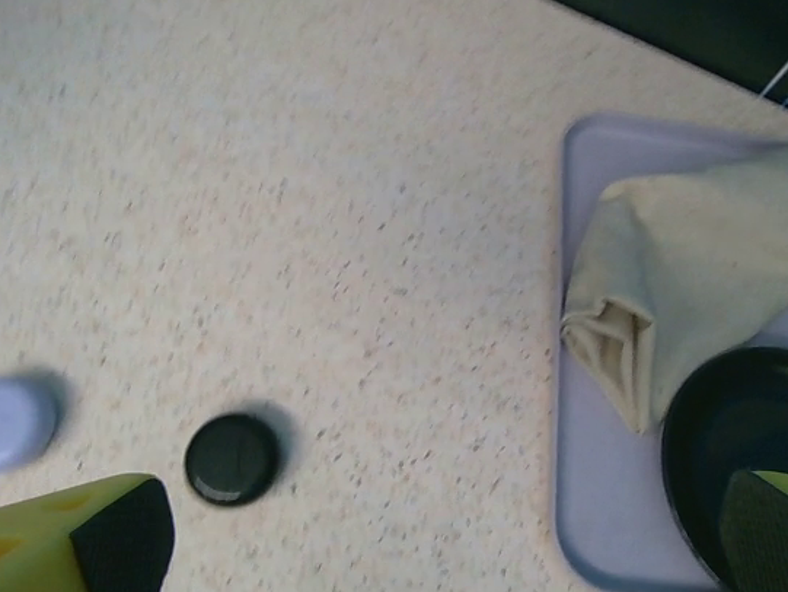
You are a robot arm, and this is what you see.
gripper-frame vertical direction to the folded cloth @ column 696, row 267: Down.
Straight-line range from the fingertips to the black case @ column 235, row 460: 231 millimetres.
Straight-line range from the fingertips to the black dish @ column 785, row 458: 309 millimetres.
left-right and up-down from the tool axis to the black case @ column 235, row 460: Left by 106 millimetres and down by 136 millimetres.
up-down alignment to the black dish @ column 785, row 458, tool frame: Down by 157 millimetres.
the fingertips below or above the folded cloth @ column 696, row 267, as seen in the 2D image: Below.
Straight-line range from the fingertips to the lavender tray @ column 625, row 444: 263 millimetres.
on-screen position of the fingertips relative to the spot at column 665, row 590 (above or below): Above.
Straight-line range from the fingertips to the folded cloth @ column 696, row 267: 308 millimetres.
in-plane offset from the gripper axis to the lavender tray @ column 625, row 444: Right by 106 millimetres and down by 152 millimetres.
